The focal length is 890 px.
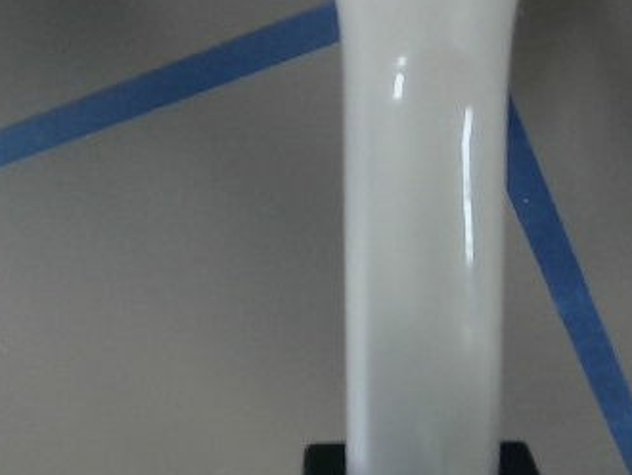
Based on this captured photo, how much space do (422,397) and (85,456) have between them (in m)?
0.228

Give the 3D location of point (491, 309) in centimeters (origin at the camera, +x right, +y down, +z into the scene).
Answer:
(2.5, 1.0, 12.8)

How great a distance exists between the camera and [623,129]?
0.202 m

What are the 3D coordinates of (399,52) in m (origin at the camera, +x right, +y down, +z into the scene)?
(0.011, -0.025, 0.119)

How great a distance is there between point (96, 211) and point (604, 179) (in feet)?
0.452

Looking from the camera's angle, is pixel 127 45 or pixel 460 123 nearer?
pixel 460 123

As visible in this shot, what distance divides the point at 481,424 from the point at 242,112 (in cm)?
11.5

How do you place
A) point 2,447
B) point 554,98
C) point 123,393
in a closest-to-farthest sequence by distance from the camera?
point 554,98 < point 123,393 < point 2,447

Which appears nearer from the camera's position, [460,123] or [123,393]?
[460,123]

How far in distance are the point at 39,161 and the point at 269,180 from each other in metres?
0.065

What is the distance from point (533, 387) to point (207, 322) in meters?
0.098

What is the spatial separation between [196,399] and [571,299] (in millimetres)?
127

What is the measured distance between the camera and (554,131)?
0.676 ft

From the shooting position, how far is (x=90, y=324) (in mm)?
282

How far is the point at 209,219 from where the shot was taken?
0.805 feet

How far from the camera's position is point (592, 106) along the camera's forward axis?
20.0 centimetres

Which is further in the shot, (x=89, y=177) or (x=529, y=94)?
(x=89, y=177)

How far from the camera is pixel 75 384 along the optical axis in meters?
0.302

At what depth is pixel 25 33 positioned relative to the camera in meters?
0.222

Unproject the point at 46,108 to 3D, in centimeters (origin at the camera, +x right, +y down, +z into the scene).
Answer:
(-7.0, -3.4, 23.4)

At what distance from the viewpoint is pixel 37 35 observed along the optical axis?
22.1 centimetres

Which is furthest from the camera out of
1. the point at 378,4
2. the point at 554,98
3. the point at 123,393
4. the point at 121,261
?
the point at 123,393

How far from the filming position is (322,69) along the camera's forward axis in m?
0.208
